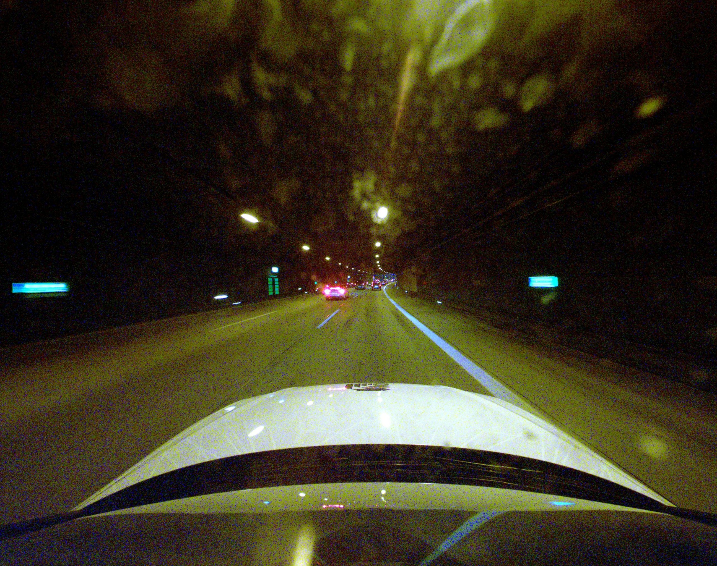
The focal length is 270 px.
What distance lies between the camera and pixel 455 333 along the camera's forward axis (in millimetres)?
7820

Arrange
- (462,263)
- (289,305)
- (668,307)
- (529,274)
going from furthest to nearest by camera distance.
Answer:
(289,305), (462,263), (529,274), (668,307)

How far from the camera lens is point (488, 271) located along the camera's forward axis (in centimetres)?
1230

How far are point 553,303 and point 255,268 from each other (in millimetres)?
23084

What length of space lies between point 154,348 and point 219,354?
6.31 feet

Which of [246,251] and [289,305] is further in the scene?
[246,251]

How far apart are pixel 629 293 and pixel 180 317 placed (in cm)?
1587

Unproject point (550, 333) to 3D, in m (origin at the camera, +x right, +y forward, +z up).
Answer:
(4.90, 7.02, -1.34)

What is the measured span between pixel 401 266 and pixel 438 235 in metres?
31.6

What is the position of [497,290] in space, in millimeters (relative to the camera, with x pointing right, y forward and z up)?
(5790, 11603, -397)

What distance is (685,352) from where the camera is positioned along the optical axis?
15.5 ft

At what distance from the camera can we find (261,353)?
5774mm

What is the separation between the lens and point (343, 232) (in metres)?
19.0

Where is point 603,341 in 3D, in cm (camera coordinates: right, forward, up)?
(525, 588, -130)

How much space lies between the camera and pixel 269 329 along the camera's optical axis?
8.89 m

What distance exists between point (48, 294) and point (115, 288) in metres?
2.49

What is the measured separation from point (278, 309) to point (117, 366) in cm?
1059

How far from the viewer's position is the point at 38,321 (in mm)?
8531

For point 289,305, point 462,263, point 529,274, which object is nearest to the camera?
point 529,274

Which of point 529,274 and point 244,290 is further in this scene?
point 244,290

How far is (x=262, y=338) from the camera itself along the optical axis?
751cm

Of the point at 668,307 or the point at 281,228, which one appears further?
the point at 281,228

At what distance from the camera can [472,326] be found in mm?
8935
